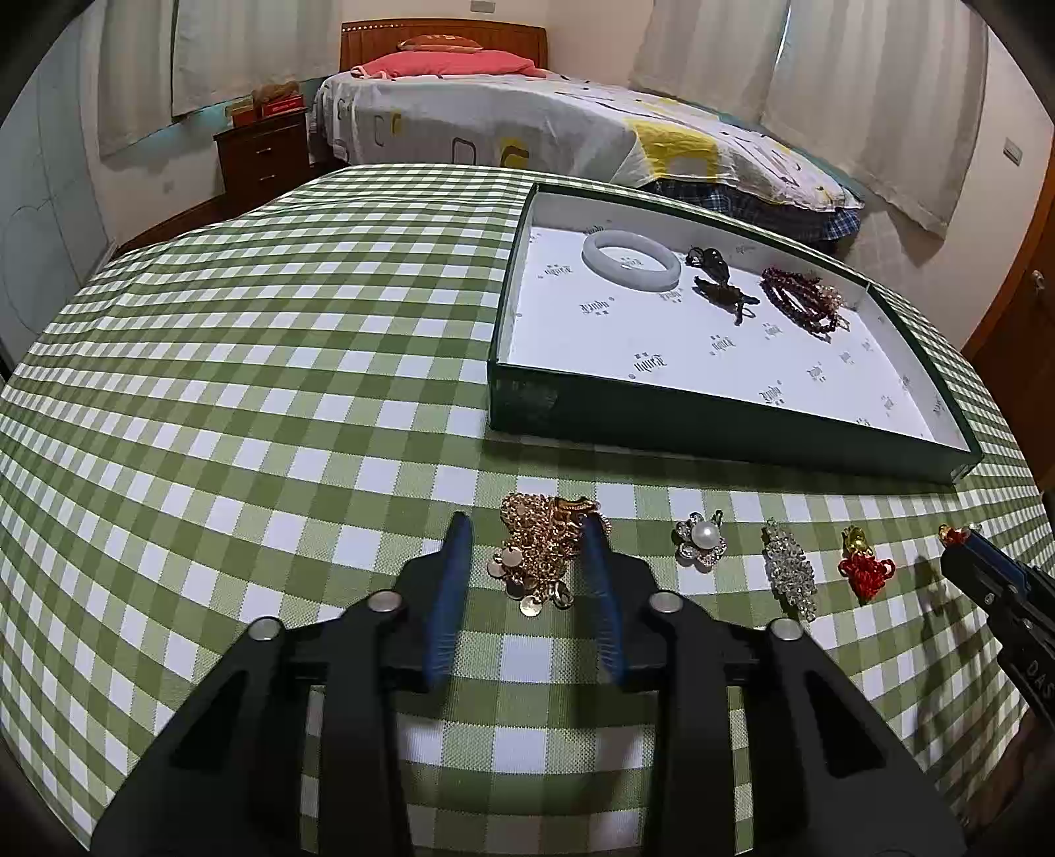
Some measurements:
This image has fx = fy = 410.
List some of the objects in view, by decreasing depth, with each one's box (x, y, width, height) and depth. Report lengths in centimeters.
- wooden nightstand: [214, 109, 98, 108], 129.0 cm
- bed: [313, 18, 549, 232], 49.4 cm
- dark red beaded bracelet: [761, 267, 88, 74], 25.2 cm
- black hair clip: [686, 247, 74, 79], 23.9 cm
- white bangle bracelet: [582, 230, 100, 62], 23.9 cm
- green jewelry box lid: [487, 183, 495, 301], 18.9 cm
- clear crystal brooch: [763, 518, 54, 104], 12.1 cm

